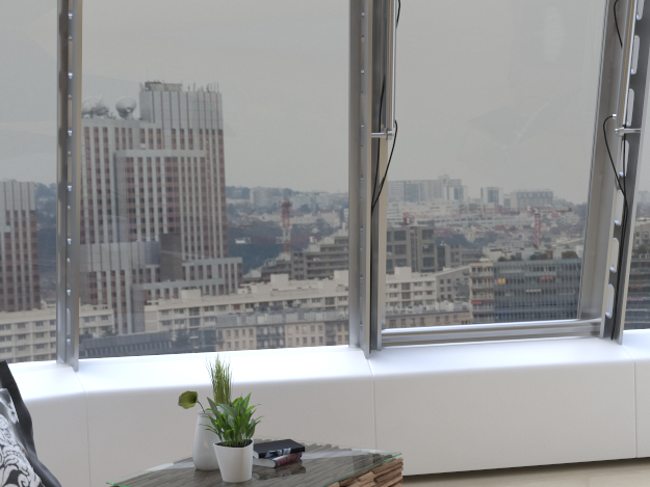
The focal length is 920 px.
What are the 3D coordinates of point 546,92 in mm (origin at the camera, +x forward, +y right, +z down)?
(5275, 1276, -869)

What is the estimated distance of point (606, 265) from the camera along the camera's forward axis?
539 cm

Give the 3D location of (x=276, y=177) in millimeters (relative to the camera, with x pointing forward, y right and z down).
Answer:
(5261, -274, -375)

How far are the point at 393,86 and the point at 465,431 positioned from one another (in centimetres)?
196

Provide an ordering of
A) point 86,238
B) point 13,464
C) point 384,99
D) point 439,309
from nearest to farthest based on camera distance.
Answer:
point 13,464, point 384,99, point 86,238, point 439,309

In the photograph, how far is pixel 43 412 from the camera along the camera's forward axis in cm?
481

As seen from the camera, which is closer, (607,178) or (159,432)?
(159,432)

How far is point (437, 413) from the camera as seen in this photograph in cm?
513

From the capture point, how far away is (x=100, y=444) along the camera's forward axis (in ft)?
16.3

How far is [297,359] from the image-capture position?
5.29 m

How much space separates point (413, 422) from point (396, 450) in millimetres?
182

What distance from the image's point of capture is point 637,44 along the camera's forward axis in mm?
5208

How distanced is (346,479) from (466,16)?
267 cm

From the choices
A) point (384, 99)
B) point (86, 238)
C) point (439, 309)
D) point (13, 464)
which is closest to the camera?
point (13, 464)

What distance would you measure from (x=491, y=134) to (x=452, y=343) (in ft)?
4.20

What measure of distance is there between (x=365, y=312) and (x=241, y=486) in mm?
1711

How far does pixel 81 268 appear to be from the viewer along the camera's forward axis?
209 inches

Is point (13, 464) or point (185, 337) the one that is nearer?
point (13, 464)

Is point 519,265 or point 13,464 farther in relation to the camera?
point 519,265

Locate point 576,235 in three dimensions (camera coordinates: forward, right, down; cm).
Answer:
(555, 154, -5)

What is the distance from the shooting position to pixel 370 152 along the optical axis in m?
4.94

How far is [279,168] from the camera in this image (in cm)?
525

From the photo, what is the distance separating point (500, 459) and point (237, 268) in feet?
6.14
